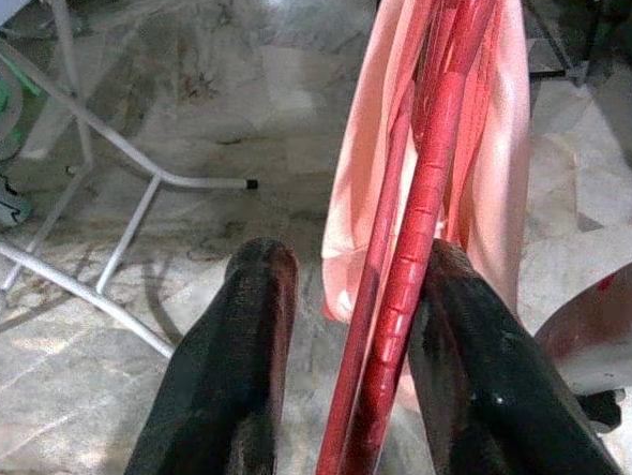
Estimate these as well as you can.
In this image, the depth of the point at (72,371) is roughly 91.8 cm.
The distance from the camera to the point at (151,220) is 112.7 cm.
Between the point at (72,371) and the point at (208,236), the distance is 41.2 cm.
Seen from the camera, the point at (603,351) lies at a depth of 37.5 cm.
